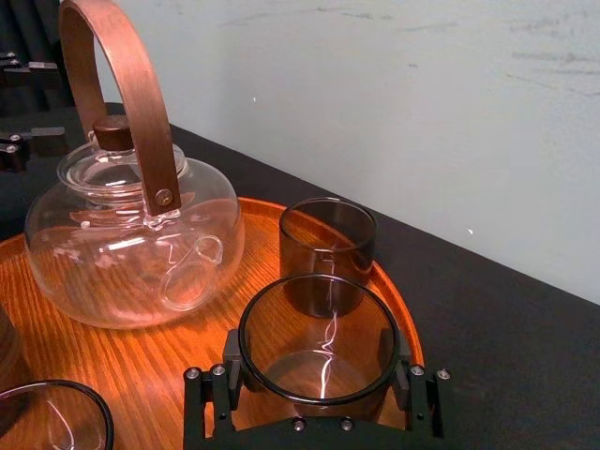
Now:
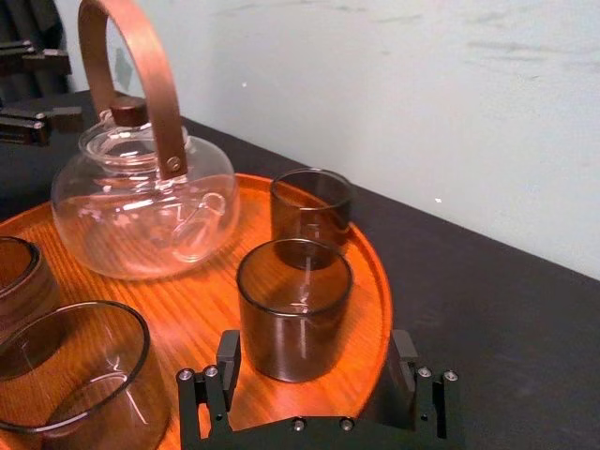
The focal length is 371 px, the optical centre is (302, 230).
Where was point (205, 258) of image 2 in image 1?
[203, 303]
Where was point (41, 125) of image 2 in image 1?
[15, 148]
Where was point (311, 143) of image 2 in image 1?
[327, 163]
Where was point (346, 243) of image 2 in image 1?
[368, 284]
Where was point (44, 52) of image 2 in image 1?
[29, 64]
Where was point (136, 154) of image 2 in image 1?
[123, 183]
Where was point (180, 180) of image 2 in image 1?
[172, 215]
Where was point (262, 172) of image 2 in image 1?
[272, 196]
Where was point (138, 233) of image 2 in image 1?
[124, 275]
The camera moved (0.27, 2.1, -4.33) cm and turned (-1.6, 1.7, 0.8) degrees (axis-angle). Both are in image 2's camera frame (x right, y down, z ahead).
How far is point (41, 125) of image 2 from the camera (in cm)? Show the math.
Match in image 1: (15, 148)
Lens distortion: small
With the camera's turn undone = (15, 148) rotated by (1.6, -1.7, -0.8) degrees = (-6, 139)
Disparity in x = -6 − 41 = -47 px
Pixels from centre = -6 − 302 = -308 px
Depth = (focal length × move right − pixels from centre × move ahead) / disparity = (371 × 0.27 − (-308) × (-4.33)) / (-47) = (100.17 − 1333.64) / (-47) = -1233.47 / (-47) = 26.2 cm
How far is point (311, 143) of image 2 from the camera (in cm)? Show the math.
Match in image 1: (327, 163)
Lens distortion: small
With the camera's turn undone = (327, 163) rotated by (1.6, -1.7, -0.8) degrees = (315, 152)
Disparity in y = 152 − 143 = 9 px, too small to triangulate
Depth by eye ≈ 47.2 cm
